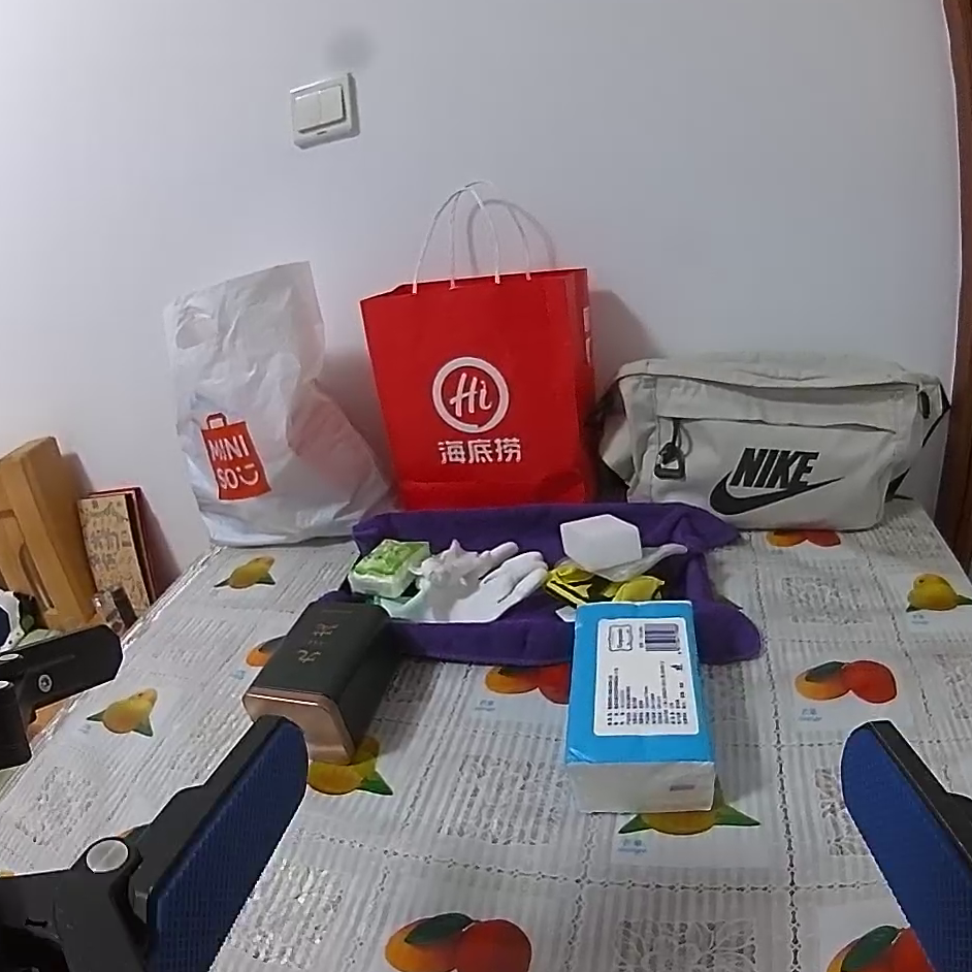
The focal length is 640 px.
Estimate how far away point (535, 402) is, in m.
0.660
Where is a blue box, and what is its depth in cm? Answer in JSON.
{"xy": [640, 730], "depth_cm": 37.3}
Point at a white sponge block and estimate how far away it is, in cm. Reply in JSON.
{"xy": [600, 543], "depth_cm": 54.1}
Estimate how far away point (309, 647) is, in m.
0.453
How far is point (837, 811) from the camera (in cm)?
36.1
